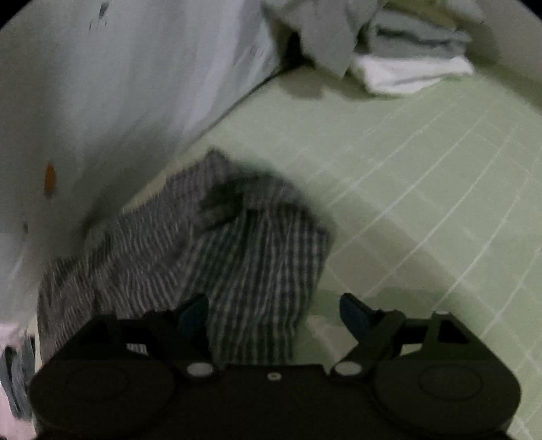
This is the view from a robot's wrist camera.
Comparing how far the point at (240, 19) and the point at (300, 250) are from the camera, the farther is the point at (240, 19).
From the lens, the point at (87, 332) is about 6.8 centimetres away.
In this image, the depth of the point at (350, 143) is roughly 27.8 centimetres.
